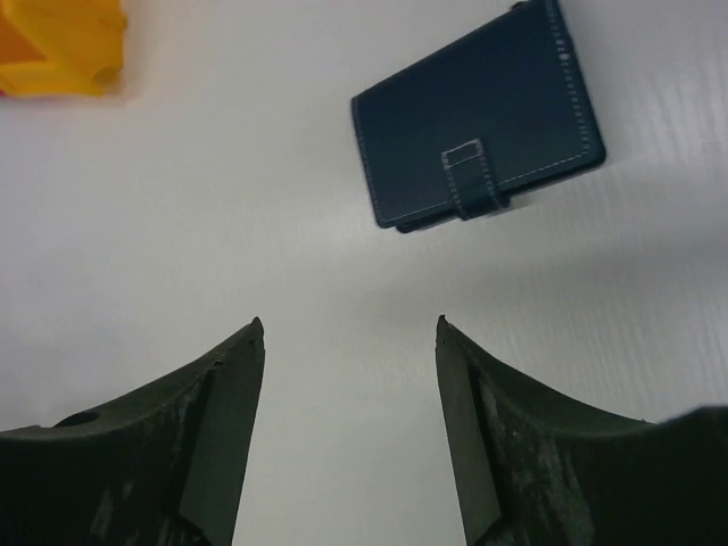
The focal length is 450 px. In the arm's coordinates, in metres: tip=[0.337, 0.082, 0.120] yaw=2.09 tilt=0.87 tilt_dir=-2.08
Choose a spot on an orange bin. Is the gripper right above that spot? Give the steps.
Orange bin: at (61, 46)
Going straight down, the gripper lands at: (457, 285)
Error right in the picture ≈ -0.259 m
Error up in the picture ≈ 0.151 m
Picture right, in the arm's axes = (cos(yaw), sin(yaw)) = (cos(2.09), sin(2.09)) = (-0.496, 0.868)
Picture up, in the arm's axes = (-sin(yaw), cos(yaw)) = (-0.868, -0.496)
Move = error right * picture right + error up * picture up = -0.259 * (-0.496, 0.868) + 0.151 * (-0.868, -0.496) = (-0.003, -0.300) m
New position = tip + move = (0.337, 0.082) + (-0.003, -0.300) = (0.334, -0.218) m
Distance to move = sqrt((-0.003)^2 + (-0.300)^2) = 0.300 m
Lined up (within 0.02 m)? 0.300 >= 0.02, so no
